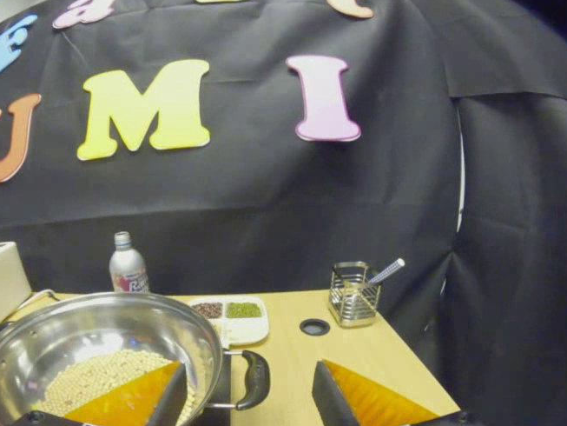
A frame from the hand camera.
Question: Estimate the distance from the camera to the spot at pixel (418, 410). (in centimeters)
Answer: 7.2 cm

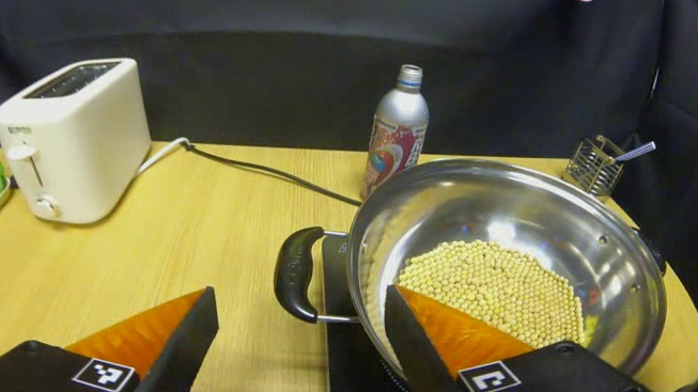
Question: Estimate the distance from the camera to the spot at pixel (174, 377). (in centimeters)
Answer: 8.6 cm

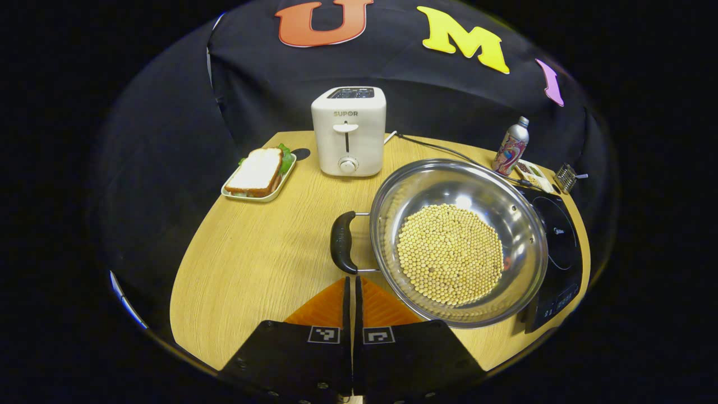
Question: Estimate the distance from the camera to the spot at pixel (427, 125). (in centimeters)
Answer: 51.9 cm

